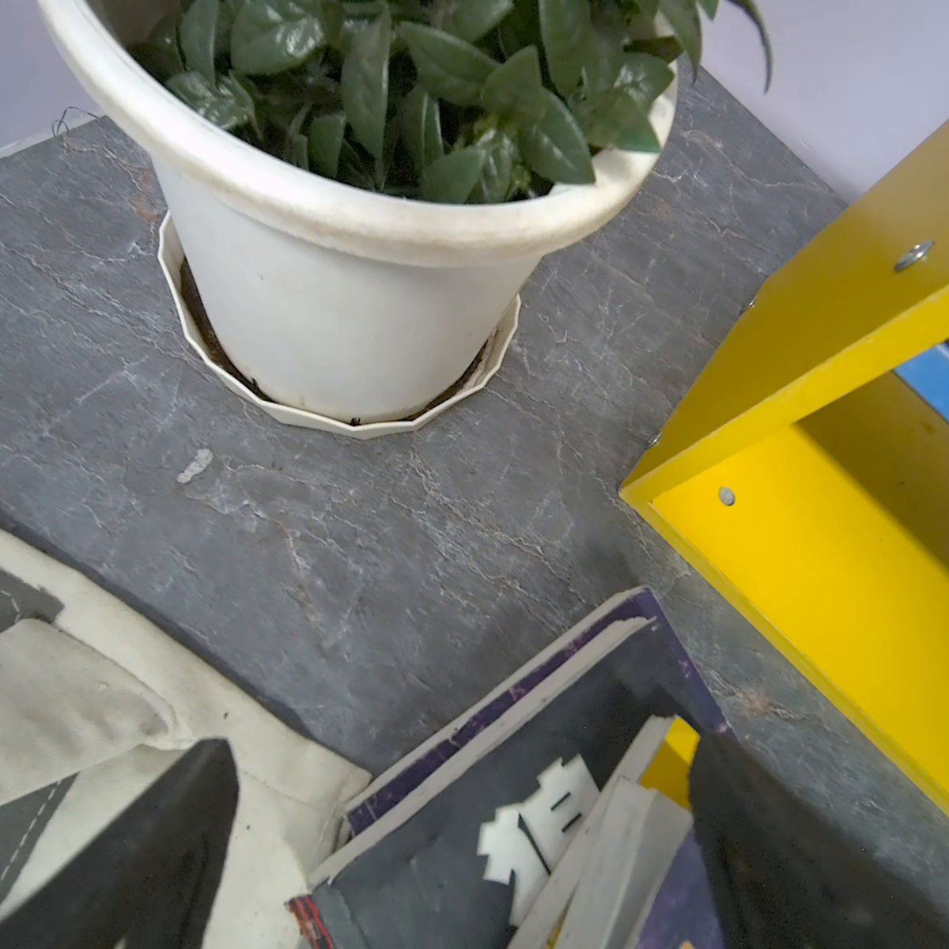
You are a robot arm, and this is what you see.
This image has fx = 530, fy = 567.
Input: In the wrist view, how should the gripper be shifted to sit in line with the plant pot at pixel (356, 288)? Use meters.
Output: 0.024 to the left / 0.064 up
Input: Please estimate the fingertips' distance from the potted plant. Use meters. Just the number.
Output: 0.123
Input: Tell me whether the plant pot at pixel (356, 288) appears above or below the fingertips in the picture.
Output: above
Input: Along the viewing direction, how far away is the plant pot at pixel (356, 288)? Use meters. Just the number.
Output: 0.145
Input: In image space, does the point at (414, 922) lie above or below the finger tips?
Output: below
